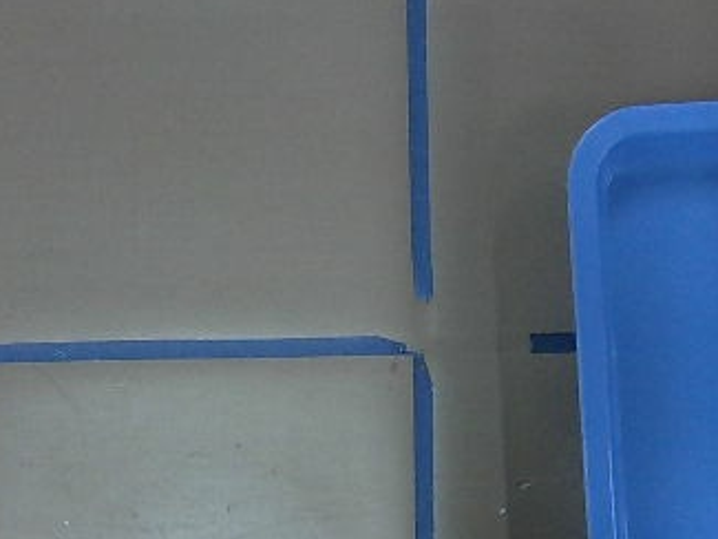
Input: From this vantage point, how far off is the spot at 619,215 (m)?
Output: 0.531 m.
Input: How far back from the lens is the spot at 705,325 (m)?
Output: 0.524 m.
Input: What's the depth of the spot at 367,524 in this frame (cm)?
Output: 52.3 cm.
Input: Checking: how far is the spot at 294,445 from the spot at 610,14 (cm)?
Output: 27.8 cm.
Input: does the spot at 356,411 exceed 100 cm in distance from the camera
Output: No.
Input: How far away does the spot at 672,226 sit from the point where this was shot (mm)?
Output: 530 mm.
